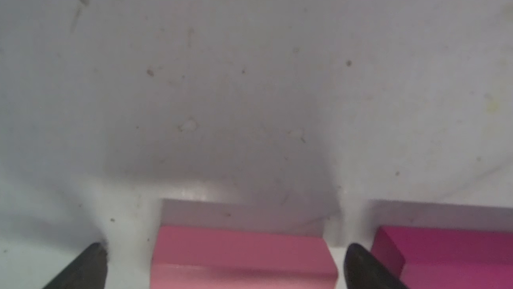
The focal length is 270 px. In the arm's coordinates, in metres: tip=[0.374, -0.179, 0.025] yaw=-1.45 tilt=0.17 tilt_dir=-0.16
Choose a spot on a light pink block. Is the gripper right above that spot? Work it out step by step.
Light pink block: pixel (242, 278)
Spot straight below the gripper: (228, 258)
Offset right in the picture ≈ 0.005 m
Offset up in the picture ≈ 0.004 m
Picture right, in the arm's axes = (cos(yaw), sin(yaw)) = (cos(-1.45), sin(-1.45)) = (0.121, -0.993)
Picture up, in the arm's axes = (-sin(yaw), cos(yaw)) = (0.993, 0.121)
Move = offset right * picture right + offset up * picture up = 0.005 * (0.121, -0.993) + 0.004 * (0.993, 0.121) = (0.005, -0.004) m
Target = tip + move = (0.374, -0.179) + (0.005, -0.004) = (0.379, -0.183) m
Length of the move = sqrt(0.005^2 + (-0.004)^2) = 0.006 m
Lined up (within 0.02 m)? 0.006 < 0.02, so yes
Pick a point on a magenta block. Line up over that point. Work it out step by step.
Magenta block: pixel (467, 276)
Spot straight below the gripper: (228, 258)
Offset right in the picture ≈ 0.080 m
Offset up in the picture ≈ 0.000 m
Picture right, in the arm's axes = (cos(yaw), sin(yaw)) = (cos(-1.45), sin(-1.45)) = (0.121, -0.993)
Picture up, in the arm's axes = (-sin(yaw), cos(yaw)) = (0.993, 0.121)
Move = offset right * picture right + offset up * picture up = 0.080 * (0.121, -0.993) + 0.000 * (0.993, 0.121) = (0.010, -0.079) m
Target = tip + move = (0.374, -0.179) + (0.010, -0.079) = (0.384, -0.258) m
Length of the move = sqrt(0.010^2 + (-0.079)^2) = 0.080 m
Already lined up (within 0.02 m)? 0.080 >= 0.02, so no
